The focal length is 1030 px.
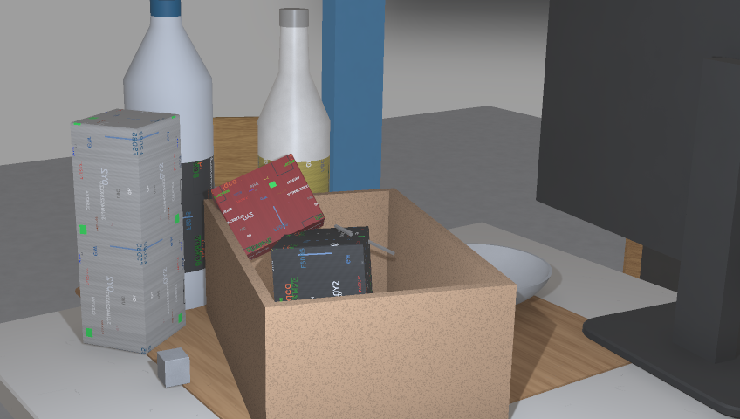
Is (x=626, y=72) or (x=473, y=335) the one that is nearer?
(x=473, y=335)

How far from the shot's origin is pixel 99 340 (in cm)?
96.5

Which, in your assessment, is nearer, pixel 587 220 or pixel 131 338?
pixel 131 338

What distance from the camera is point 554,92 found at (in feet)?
3.753

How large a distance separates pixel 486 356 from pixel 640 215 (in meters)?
0.310

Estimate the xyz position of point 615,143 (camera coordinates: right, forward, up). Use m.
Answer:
(0.254, 1.062, 0.068)

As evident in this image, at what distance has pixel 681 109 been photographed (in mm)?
974

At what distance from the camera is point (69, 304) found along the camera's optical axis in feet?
11.514

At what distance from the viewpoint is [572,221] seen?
15.092 ft

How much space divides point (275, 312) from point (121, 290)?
24.8 cm

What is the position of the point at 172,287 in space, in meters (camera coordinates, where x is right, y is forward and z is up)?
(-0.189, 0.983, -0.075)

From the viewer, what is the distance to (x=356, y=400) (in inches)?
31.09

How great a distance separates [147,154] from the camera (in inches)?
35.97

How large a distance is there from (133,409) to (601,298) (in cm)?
53.1

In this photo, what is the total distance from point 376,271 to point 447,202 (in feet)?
12.440

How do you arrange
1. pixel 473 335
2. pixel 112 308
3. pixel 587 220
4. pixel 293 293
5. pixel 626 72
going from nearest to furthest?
pixel 473 335
pixel 293 293
pixel 112 308
pixel 626 72
pixel 587 220

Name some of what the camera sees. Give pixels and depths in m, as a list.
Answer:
- block (173, 367): 0.884 m

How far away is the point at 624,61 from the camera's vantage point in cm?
103.7
